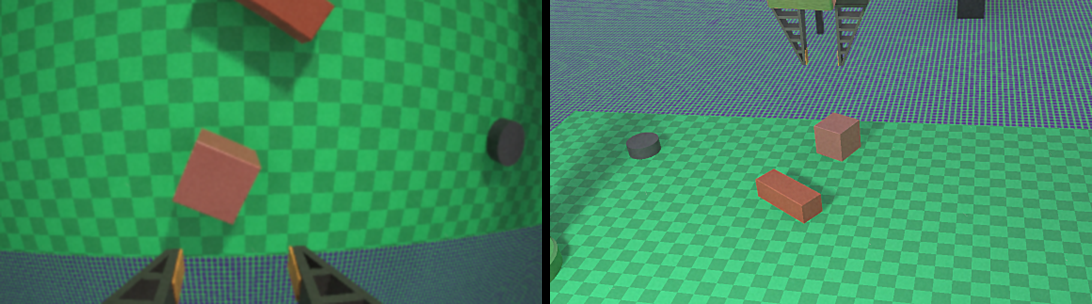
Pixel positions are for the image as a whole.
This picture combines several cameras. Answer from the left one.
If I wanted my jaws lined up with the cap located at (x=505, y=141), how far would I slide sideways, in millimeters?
Estimate: 238 mm right.

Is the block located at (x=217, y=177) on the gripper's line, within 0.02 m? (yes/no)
Yes.

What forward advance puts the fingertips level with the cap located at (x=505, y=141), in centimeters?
Roughly 10.8 cm ahead of the tips.

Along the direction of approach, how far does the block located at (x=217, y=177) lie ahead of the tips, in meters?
I'd say 0.080 m.

